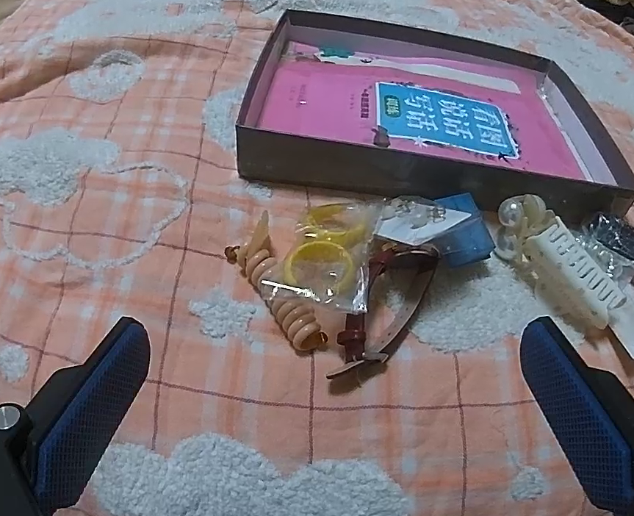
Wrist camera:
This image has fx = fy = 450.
**closest to cam between the point at <247, 63> and the shallow dark box seen at <376, 170>?**
The shallow dark box seen at <376, 170>.

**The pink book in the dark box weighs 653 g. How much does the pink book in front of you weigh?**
653 g

**What distance separates the brown strap seen at <384, 312> from the camera?**
Around 24.6 cm.

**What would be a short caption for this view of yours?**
Small accessories beside an open box on plaid cloth

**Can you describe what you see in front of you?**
A shallow dark box holding a pink printed book or booklet sits on an orange plaid cloth with fluffy white cloud-like patches. In front of it lie several small items, including a beige coil, yellow rings in a clear plastic bag, a brown strap-like piece and a cream-coloured clip. My two gripper fingers, with blue pads, show at the lower left and right.

**Quick one: depth of the blanket seen at <157, 188>?**
Around 27.7 cm.

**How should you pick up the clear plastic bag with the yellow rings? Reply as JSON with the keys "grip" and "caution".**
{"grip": "pinch the bag gently around the yellow rings", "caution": "avoid tearing the thin plastic or dragging the items next to it"}

**What's the range from the camera to the cream hair clip seen at <571, 276>?**
Around 24.3 cm.

